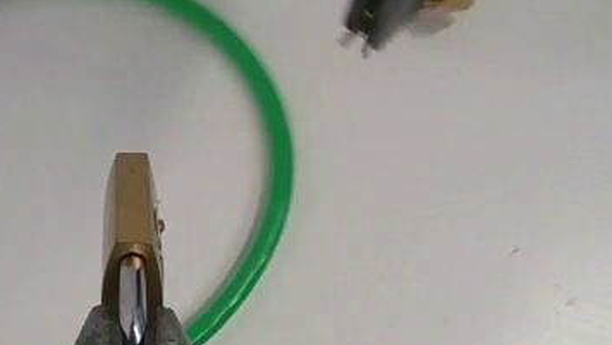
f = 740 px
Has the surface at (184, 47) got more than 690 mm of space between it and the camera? No.
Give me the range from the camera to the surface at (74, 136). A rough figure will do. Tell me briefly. Around 420 mm.
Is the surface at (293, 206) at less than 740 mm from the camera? Yes.
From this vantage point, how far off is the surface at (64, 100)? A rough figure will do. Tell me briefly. About 428 mm.
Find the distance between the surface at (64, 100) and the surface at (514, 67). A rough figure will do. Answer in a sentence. I'd say 265 mm.
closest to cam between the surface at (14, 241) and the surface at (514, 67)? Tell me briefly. The surface at (14, 241), it seems.
